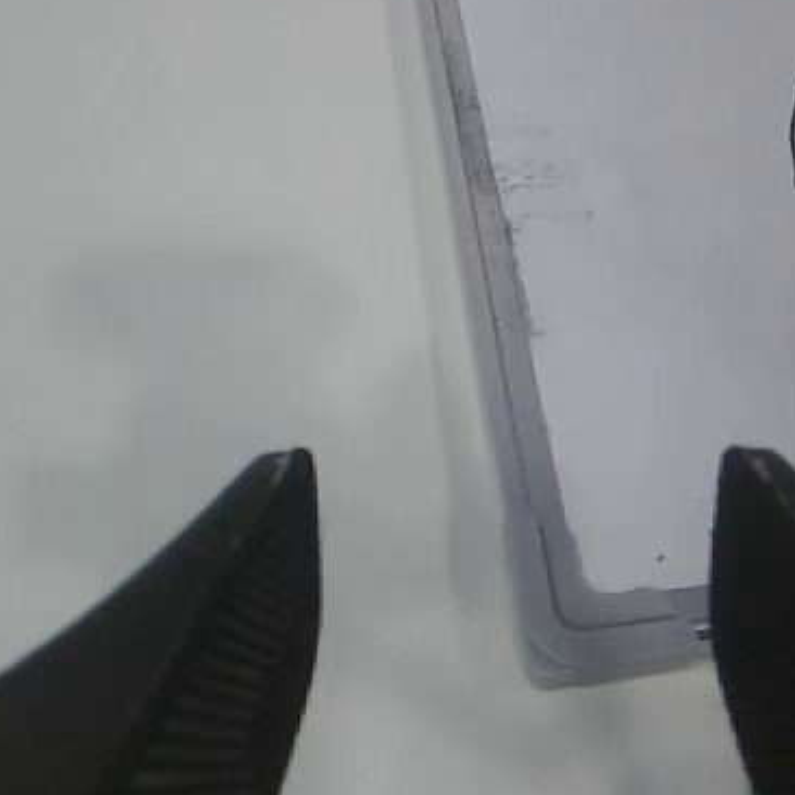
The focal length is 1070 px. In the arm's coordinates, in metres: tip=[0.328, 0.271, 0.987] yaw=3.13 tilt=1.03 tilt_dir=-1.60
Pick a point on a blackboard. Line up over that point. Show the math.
Blackboard: pixel (478, 224)
Going straight down, the gripper lands: below the picture
Error right in the picture ≈ -0.003 m
Error up in the picture ≈ 0.205 m
Picture right, in the arm's axes = (cos(yaw), sin(yaw)) = (cos(3.13), sin(3.13)) = (-1.000, 0.012)
Picture up, in the arm's axes = (-sin(yaw), cos(yaw)) = (-0.012, -1.000)
Move = error right * picture right + error up * picture up = -0.003 * (-1.000, 0.012) + 0.205 * (-0.012, -1.000) = (0.001, -0.205) m
Target = tip + move = (0.328, 0.271) + (0.001, -0.205) = (0.329, 0.066) m
Length of the move = sqrt(0.001^2 + (-0.205)^2) = 0.205 m
Lined up before moving (within 0.02 m)? 0.205 >= 0.02, so no
